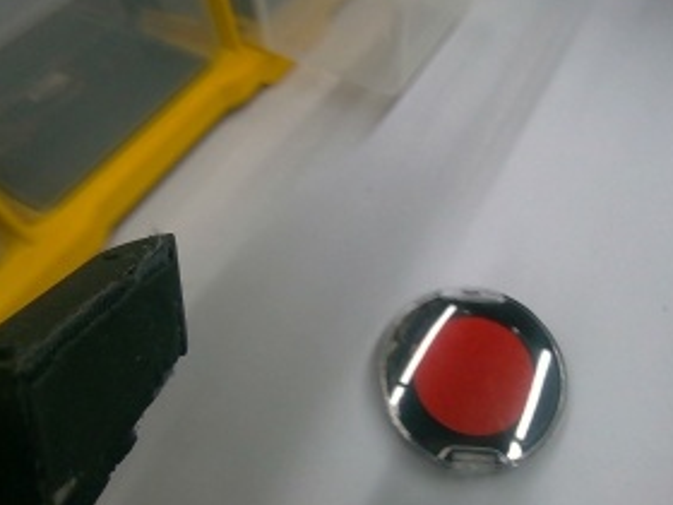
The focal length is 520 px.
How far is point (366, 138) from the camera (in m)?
0.251
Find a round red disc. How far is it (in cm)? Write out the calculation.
Location: (474, 371)
Edges: (453, 429), (496, 322)
Size in the image = √((496 − 453)² + (429 − 322)²) = 115 px
True size ≈ 4.0 cm
Distance = focal length × true size ÷ size in the image = 520 × 4.0 ÷ 115 = 18.1 cm
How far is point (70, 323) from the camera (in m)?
0.060
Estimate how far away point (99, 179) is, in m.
0.204
